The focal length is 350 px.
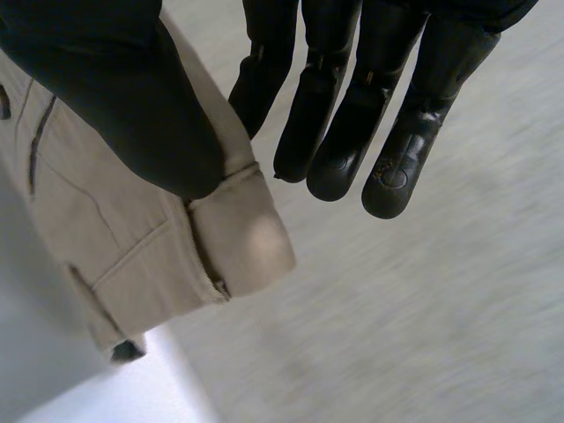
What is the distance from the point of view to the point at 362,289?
0.544 m

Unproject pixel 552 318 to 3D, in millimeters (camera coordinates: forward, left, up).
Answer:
(518, -411, -166)

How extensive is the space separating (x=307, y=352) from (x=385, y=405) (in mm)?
142

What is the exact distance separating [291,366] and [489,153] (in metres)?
0.458

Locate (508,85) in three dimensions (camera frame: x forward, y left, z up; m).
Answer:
(0.551, -0.367, 0.198)

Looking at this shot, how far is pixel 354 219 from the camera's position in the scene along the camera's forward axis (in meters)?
0.554

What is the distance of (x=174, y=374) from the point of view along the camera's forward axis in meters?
0.525

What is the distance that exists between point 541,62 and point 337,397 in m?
0.620

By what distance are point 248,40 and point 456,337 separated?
1.934ft

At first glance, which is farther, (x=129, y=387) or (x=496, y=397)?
(x=496, y=397)

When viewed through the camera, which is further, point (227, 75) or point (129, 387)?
point (227, 75)

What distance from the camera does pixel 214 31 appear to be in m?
0.600

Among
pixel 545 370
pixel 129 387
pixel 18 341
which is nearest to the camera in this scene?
pixel 18 341

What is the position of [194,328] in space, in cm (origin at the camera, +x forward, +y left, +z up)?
(56.1, 13.7, -19.4)

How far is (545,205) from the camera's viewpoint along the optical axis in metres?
0.532

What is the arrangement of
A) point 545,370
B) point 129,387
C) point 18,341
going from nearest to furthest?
point 18,341
point 129,387
point 545,370

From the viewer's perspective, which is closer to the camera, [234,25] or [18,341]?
[18,341]

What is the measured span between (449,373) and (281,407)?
10.37 inches

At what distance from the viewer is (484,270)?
20.94 inches

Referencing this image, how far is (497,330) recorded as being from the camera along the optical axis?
1.715 feet

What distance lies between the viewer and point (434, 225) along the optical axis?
543mm

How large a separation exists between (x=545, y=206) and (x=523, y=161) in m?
0.077

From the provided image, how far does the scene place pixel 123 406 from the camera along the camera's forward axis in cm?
38.9
